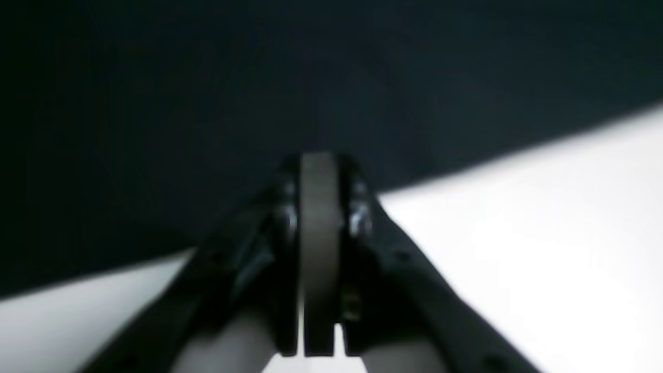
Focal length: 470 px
| true distance the spot at 251,34 to the spot at 533,243 | 15.9 cm |
| true distance the spot at 369,154 to the spot at 113,46 | 13.4 cm |
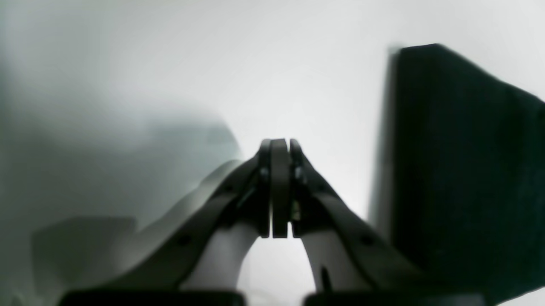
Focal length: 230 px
| true distance the spot at 76,267 to the spot at 436,101 | 27.7 cm |
| true distance the spot at 389,155 to the spot at 135,122 | 18.2 cm |
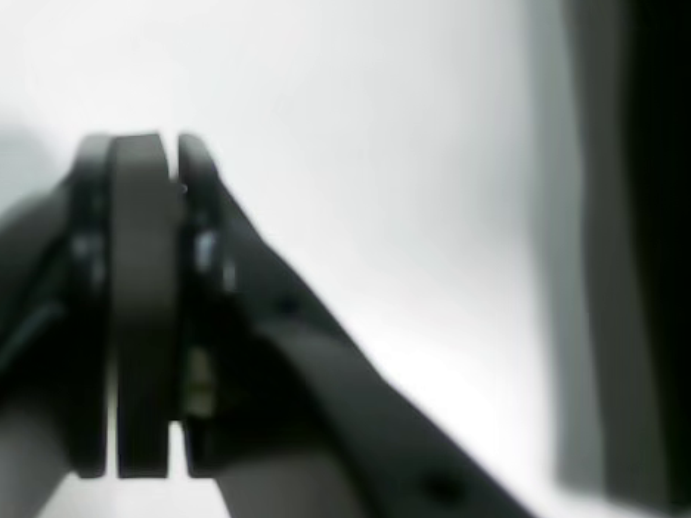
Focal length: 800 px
| true distance the spot at 228,47 to the spot at 487,170 | 6.0 cm |
| true distance the spot at 663,104 to the spot at 644,105 | 0.4 cm |
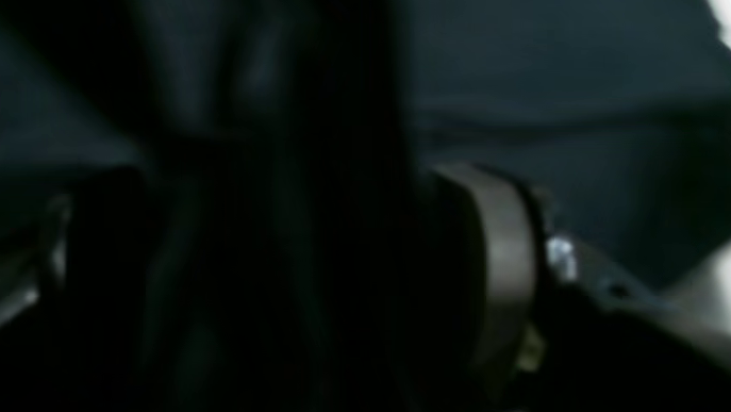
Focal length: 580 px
| true distance the spot at 569,109 to the spot at 563,112 | 0.3 cm |
| true distance the spot at 586,95 to the spot at 654,190 | 5.0 cm |
